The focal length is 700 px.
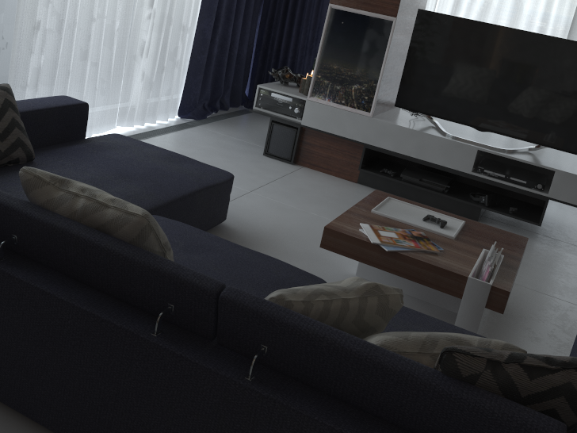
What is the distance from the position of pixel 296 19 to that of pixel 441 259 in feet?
13.0

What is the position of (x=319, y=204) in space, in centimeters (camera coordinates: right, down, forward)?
(19, -8, 448)

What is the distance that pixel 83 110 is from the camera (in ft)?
12.1

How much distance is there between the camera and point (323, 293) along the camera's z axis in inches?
72.7

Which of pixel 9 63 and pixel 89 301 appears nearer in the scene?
pixel 89 301

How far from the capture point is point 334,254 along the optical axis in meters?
3.77

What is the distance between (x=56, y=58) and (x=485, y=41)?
2.79 metres

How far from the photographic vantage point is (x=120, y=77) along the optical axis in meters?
4.87

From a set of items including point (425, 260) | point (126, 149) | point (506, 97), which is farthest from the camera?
point (506, 97)

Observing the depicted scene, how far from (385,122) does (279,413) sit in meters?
3.42

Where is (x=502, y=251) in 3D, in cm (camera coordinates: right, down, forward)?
(97, 16, 330)

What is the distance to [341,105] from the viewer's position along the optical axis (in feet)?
16.2

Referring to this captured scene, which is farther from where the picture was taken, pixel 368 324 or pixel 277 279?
pixel 277 279

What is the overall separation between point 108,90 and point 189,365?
3.40m

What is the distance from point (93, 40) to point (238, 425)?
333cm

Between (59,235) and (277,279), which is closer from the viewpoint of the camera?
(59,235)

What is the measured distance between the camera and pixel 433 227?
3.41 meters

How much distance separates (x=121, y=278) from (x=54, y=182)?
0.37m

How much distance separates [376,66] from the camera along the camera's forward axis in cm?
480

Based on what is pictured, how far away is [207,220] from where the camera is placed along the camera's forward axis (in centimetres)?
355

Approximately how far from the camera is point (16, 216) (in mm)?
1979

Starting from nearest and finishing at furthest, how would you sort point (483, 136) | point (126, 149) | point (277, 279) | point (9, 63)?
1. point (277, 279)
2. point (126, 149)
3. point (9, 63)
4. point (483, 136)

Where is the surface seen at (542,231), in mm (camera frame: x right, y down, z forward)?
(1734, 91, 4937)
